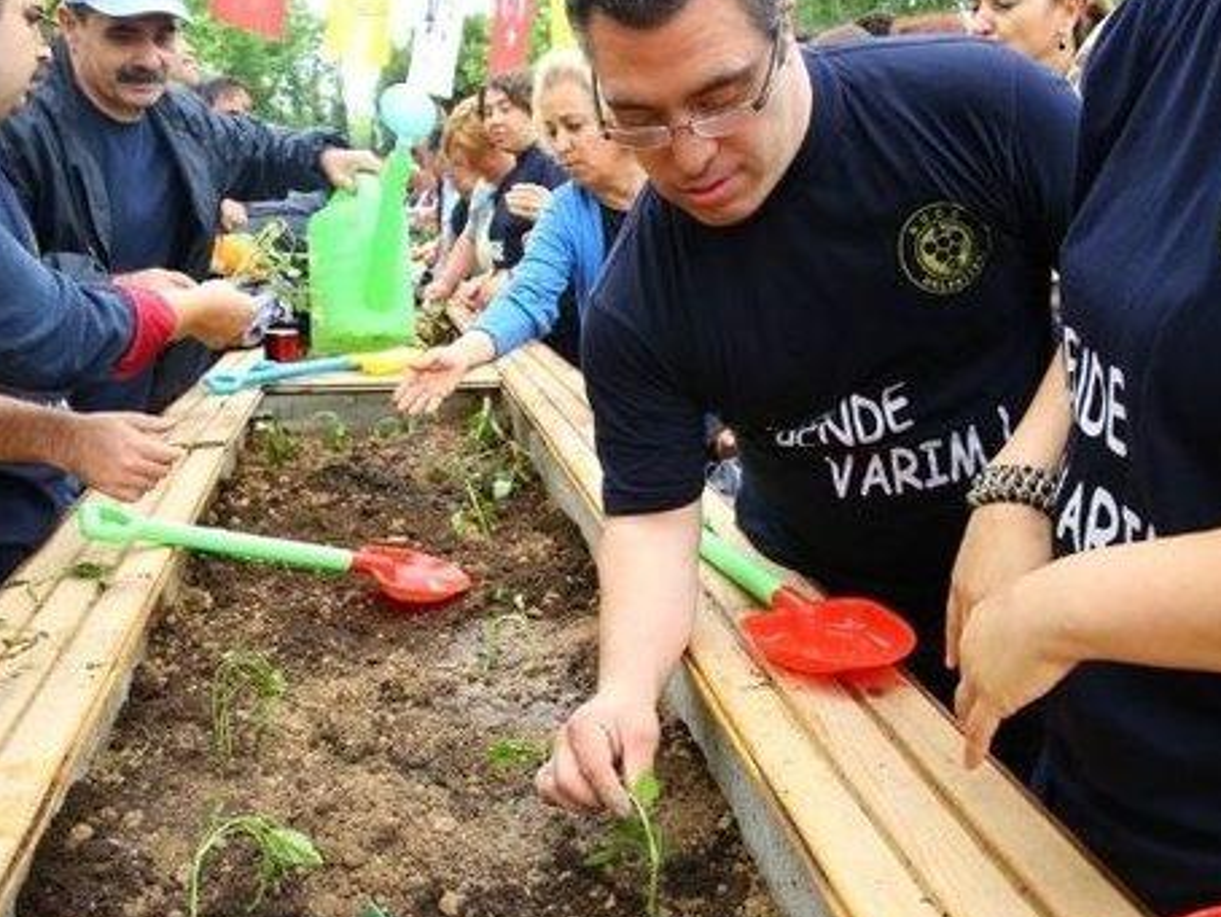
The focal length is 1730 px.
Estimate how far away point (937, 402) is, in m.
1.465
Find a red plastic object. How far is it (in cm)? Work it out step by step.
Location: (829, 633)
Endpoints: (743, 627), (915, 641)
Apparent size = √((915 - 743)² + (641 - 627)²) = 173 px
Physical size ≈ 14.5 cm
Distance = focal length · physical size / apparent size = 1730 · 14.5 / 173 = 145.0 cm
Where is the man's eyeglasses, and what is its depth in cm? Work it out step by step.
Location: (703, 119)
Endpoints: (611, 141), (775, 82)
Apparent size = √((775 - 611)² + (141 - 82)²) = 174 px
Physical size ≈ 13.3 cm
Distance = focal length · physical size / apparent size = 1730 · 13.3 / 174 = 132.2 cm
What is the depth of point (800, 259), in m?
1.421
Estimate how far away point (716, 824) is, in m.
1.396
